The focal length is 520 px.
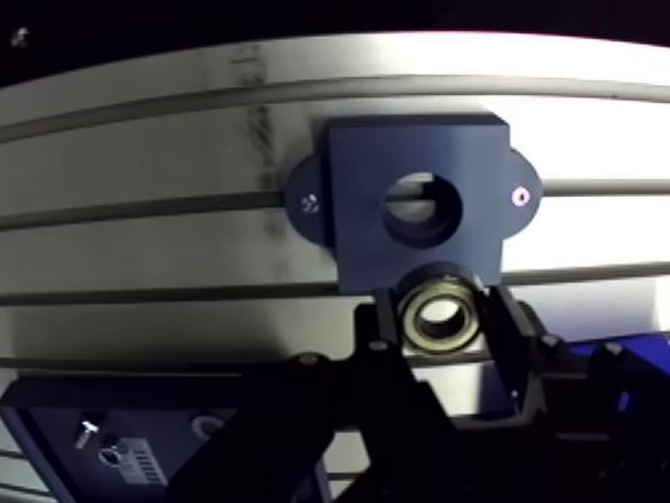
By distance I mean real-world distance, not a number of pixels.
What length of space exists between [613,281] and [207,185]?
22.0 centimetres

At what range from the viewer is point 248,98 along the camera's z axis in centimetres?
22.3

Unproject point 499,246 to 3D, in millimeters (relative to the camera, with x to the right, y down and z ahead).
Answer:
(73, -2, 221)

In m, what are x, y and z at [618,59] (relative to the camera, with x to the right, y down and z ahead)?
(0.132, -0.091, 0.202)

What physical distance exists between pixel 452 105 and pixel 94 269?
0.662ft

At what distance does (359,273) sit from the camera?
227mm

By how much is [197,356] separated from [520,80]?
22.4 cm

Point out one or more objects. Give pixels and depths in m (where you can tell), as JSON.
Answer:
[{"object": "round bore", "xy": [423, 209], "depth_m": 0.238}, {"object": "bearing", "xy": [440, 315]}, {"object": "housing", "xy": [363, 201], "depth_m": 0.213}]

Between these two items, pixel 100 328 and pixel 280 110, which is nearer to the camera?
pixel 280 110

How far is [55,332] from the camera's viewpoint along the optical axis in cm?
27.9

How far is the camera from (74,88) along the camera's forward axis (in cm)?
21.4

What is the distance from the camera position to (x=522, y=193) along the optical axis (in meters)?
0.225

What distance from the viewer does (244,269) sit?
10.07 inches

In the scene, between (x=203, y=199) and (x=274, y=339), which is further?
(x=274, y=339)

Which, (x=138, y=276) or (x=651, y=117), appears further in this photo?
(x=138, y=276)

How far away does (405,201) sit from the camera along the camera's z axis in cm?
23.8

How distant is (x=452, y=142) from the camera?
0.661ft

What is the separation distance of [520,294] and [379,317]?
0.136 metres
